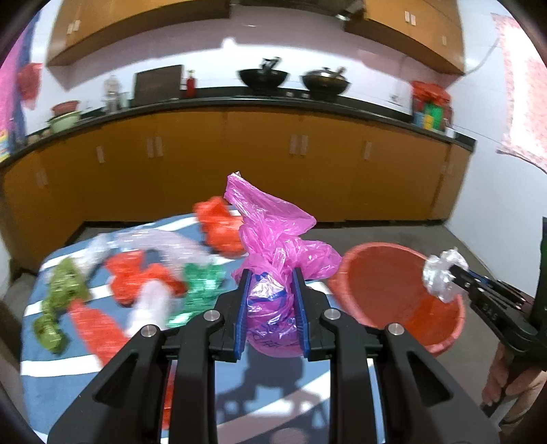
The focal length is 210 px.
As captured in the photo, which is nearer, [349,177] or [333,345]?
[333,345]

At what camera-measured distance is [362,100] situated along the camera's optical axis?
4.564 ft

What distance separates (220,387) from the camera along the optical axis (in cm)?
17.3

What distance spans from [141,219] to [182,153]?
536mm

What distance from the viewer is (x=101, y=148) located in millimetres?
877

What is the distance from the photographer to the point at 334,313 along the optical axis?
0.250 ft

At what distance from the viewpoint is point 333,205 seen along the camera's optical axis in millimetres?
1250

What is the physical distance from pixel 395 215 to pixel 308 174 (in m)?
0.756

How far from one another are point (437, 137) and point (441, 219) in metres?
0.759

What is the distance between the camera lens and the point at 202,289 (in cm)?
26.4

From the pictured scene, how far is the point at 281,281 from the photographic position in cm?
11.8

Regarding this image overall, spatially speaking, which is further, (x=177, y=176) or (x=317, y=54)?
(x=317, y=54)

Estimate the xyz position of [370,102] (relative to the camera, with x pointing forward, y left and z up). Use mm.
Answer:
(1400, -801, 987)

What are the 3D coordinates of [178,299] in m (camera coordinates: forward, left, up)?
(0.252, 0.129, -0.105)

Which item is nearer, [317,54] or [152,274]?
[152,274]

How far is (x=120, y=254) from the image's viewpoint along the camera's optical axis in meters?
0.240

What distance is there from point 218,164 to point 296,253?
3.303ft

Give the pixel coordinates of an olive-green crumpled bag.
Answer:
(59, 297)
